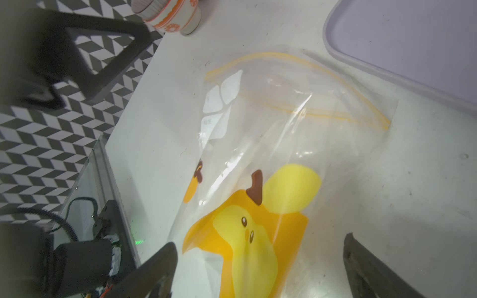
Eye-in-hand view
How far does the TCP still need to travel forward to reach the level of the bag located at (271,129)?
10.2 centimeters.
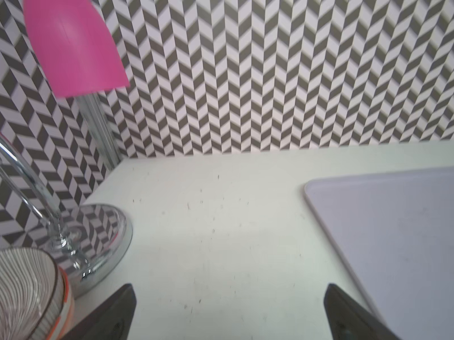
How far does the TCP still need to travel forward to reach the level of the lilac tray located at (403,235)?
12.6 centimeters.
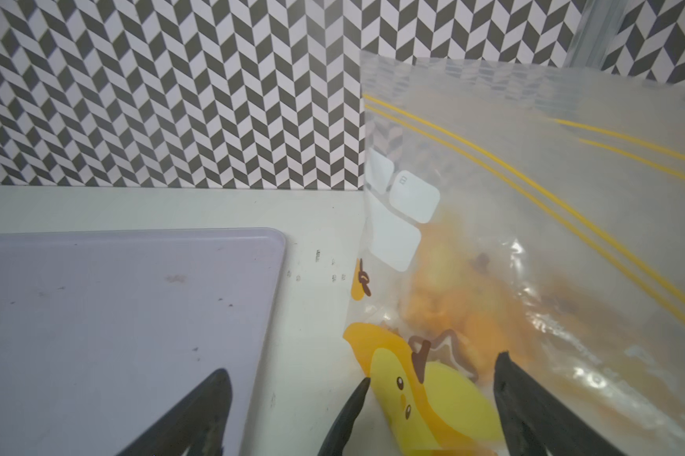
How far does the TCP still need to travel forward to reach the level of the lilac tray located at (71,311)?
12.7 centimeters.
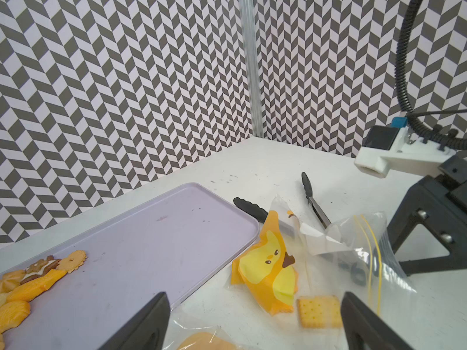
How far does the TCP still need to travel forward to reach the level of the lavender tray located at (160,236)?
22.0 centimeters.
